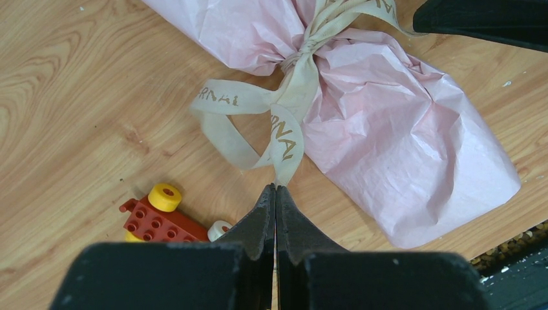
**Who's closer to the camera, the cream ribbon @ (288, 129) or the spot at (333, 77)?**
the cream ribbon @ (288, 129)

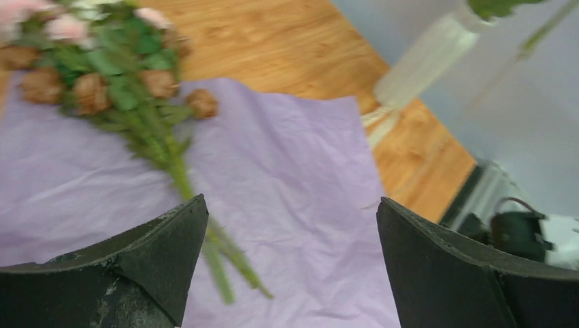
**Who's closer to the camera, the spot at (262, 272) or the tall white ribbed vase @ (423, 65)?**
the spot at (262, 272)

